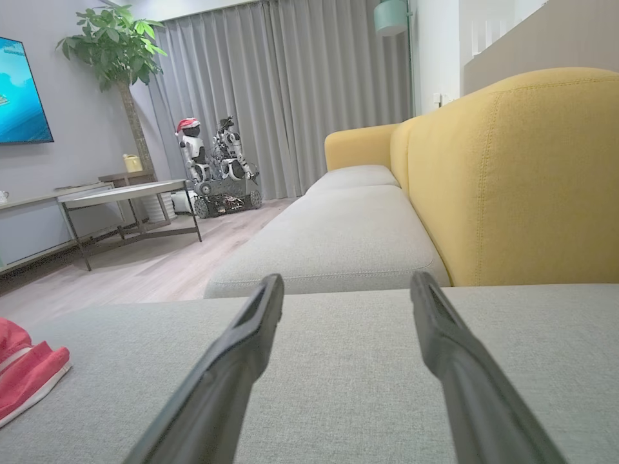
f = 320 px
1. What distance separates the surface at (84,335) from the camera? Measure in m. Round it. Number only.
0.5
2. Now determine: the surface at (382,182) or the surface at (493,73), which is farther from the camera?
surface at (382,182)
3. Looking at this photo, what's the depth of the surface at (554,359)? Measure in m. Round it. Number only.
0.3
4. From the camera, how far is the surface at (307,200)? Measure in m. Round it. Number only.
1.4
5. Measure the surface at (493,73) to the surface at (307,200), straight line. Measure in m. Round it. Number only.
0.9
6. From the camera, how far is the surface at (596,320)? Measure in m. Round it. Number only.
0.3
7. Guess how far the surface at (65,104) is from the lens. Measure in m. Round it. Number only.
2.8
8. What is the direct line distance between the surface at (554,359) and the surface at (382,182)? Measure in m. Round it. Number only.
1.6
